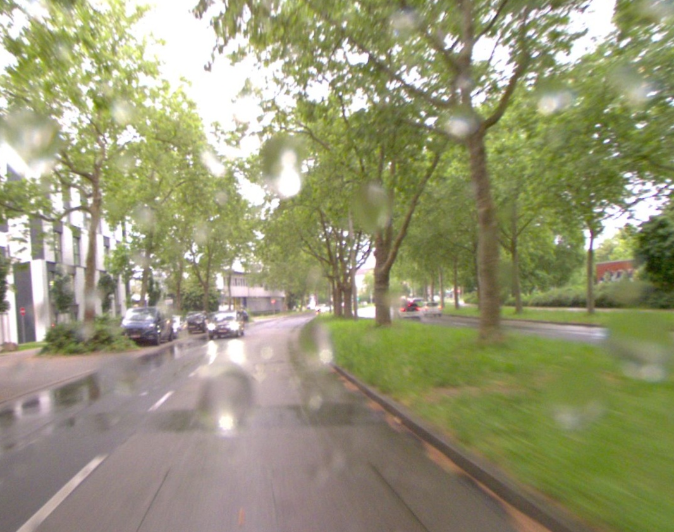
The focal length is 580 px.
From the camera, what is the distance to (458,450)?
584 centimetres

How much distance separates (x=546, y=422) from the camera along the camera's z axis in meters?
6.94

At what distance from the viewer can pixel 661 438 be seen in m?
5.79

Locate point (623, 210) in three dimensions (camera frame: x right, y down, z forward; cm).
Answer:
(1439, -271, 3331)

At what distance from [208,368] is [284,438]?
903cm

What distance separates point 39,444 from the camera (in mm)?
7246

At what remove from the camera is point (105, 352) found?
2322 cm

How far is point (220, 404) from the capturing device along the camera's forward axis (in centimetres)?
999

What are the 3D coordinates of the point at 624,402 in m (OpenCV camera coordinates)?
(3.54, 1.77, 7.92)

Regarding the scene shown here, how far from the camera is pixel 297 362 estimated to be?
65.9ft

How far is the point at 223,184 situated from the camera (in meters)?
35.9

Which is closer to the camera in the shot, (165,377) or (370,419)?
(370,419)

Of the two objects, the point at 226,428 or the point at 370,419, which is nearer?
the point at 226,428

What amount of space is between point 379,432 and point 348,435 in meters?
0.54

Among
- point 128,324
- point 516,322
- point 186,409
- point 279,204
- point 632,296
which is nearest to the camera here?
point 186,409

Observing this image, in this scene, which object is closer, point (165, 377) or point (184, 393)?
point (184, 393)

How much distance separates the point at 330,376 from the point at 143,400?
19.5ft

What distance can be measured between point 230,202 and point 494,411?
30.1m

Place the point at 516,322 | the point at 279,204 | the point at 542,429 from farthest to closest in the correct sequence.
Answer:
the point at 516,322 > the point at 279,204 > the point at 542,429

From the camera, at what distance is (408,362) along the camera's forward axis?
48.3 feet

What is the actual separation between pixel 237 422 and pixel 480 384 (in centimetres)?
445

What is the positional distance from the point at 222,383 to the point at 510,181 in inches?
1090

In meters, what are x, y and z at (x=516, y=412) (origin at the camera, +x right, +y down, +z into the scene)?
(2.41, 2.09, 8.48)
